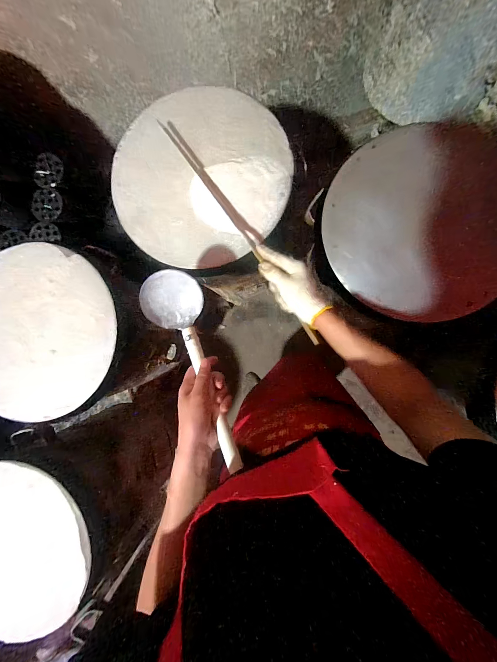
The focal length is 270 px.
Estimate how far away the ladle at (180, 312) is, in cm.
40.4
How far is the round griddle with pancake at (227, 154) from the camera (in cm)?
53.3
